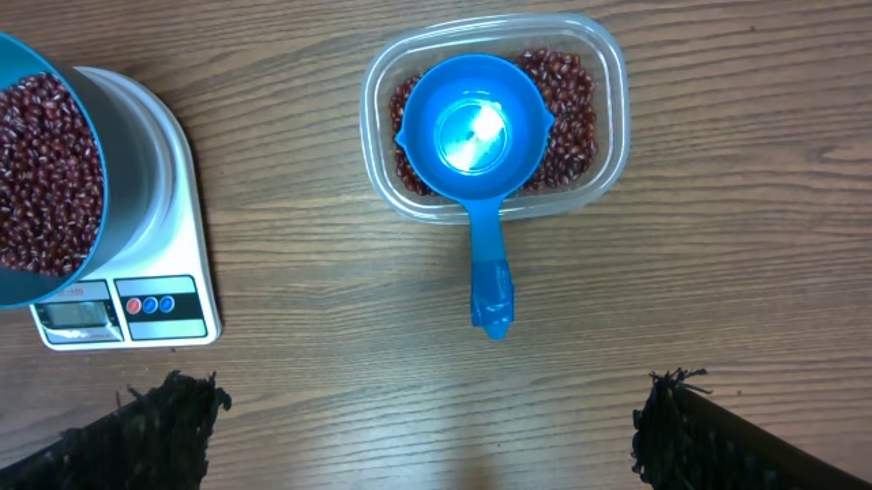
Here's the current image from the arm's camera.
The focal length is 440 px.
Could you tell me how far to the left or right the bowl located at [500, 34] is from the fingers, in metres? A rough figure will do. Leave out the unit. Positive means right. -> 0.04
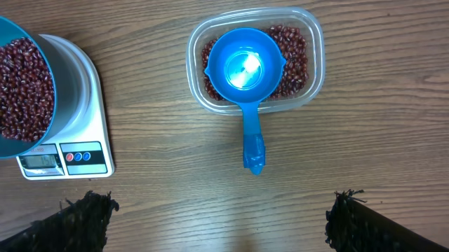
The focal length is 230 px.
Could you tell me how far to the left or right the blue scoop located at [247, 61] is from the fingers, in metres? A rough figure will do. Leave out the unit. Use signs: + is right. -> 0.03
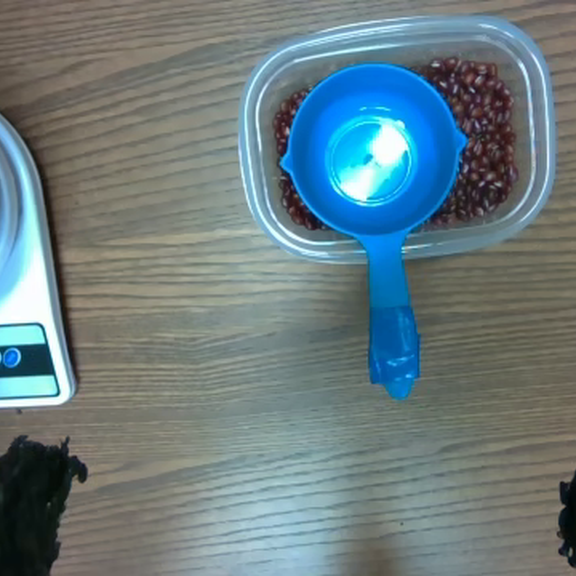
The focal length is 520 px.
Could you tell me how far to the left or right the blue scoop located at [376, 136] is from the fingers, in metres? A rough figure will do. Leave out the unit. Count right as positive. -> 0.03
